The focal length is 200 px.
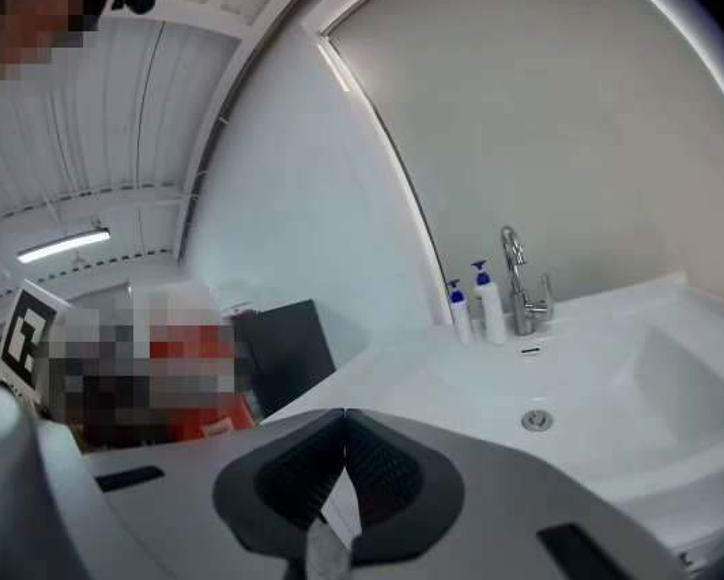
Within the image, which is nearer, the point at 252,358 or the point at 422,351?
the point at 422,351

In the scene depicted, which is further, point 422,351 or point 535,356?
point 422,351

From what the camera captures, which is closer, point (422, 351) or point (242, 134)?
point (422, 351)

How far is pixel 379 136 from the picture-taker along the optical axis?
718mm

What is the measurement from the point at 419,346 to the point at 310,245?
61.7 cm

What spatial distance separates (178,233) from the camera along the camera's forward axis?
91.21 inches

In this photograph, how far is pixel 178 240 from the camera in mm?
2453

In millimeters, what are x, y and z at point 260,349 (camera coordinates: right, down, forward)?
(-376, 219, 692)

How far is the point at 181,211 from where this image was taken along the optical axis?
1.960 meters

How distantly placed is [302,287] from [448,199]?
73.5 centimetres

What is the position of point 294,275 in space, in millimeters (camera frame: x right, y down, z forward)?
(-337, -73, 996)

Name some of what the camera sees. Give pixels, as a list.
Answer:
- basin [649, 372]

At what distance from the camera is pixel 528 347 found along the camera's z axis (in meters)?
0.377

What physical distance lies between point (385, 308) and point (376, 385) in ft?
1.040

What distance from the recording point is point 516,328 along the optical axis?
44.3cm

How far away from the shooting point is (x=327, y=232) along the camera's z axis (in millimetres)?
820

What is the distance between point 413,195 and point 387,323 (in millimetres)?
493

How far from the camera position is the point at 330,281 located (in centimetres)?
85.9
